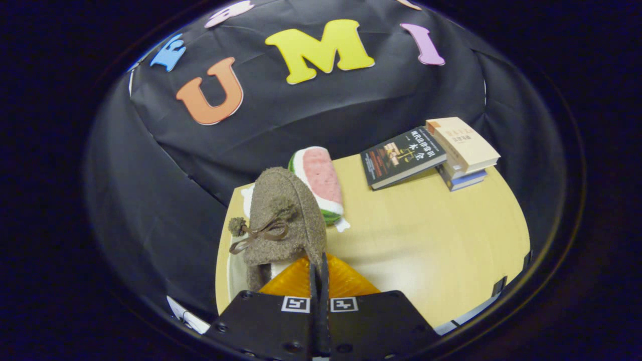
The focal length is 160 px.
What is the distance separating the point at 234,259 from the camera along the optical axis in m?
0.281

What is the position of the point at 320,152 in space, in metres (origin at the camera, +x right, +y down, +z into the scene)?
(-0.017, -0.115, 0.513)

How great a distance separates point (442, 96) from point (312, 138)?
70.5cm

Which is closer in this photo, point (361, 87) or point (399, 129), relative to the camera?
point (361, 87)

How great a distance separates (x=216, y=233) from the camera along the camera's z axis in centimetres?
77.6

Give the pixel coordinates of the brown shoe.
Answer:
[283, 220]

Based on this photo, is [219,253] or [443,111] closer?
[219,253]

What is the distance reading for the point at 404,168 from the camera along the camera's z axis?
42.9 centimetres

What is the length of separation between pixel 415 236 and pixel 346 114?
0.562m

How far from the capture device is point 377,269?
1.026ft

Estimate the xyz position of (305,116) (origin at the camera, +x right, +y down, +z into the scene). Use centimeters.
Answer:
(-8.0, -30.8, 59.6)

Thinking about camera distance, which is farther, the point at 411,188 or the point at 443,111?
the point at 443,111

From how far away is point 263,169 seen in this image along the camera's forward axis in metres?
0.759

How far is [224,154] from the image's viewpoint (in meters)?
0.657

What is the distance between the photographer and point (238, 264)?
28.2cm

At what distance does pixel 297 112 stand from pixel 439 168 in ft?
1.905

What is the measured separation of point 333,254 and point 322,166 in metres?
0.279

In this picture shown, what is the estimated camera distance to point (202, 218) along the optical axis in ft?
2.332
